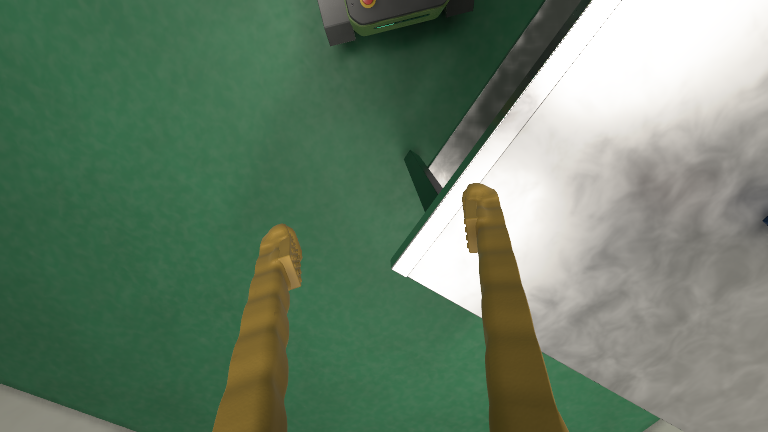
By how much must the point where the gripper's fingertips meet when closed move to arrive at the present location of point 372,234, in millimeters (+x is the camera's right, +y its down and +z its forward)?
(-52, 84, 1228)

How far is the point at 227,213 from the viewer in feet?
4.45

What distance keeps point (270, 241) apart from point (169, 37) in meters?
1.39

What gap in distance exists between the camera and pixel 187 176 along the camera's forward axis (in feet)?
4.25

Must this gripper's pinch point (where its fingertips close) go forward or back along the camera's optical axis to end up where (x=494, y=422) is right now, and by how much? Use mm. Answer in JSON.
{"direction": "back", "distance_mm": 119}

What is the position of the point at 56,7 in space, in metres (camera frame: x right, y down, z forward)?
(-1.189, -0.757, 1.069)

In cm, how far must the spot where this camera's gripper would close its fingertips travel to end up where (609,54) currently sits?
38.4

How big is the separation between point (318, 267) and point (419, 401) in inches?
42.85

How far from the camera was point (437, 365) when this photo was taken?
1700 mm

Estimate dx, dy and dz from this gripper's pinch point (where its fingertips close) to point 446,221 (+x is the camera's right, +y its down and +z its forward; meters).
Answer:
(0.093, 0.004, 0.251)

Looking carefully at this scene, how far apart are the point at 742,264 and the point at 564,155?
1.178 ft

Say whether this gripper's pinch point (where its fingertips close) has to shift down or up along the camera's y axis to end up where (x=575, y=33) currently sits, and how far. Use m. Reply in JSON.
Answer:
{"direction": "up", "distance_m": 0.216}

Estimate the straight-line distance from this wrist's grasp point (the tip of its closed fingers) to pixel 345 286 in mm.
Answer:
1391

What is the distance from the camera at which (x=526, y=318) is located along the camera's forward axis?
0.245 feet

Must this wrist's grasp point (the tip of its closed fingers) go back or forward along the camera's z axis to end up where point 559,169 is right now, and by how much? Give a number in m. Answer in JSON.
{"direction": "forward", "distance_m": 0.231}

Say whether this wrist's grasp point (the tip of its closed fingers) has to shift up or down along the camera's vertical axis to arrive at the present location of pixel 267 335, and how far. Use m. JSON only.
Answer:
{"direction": "down", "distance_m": 0.032}

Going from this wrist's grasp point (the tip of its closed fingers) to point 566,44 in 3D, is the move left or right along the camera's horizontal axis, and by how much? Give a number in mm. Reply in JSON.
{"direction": "right", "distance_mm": 217}

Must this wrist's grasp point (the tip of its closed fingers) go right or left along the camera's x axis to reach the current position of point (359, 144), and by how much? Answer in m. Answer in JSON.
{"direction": "left", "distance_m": 0.101}

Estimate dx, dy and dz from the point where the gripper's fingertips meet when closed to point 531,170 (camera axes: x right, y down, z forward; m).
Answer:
(0.205, -0.066, 0.231)

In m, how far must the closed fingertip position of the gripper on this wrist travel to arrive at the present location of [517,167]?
0.30
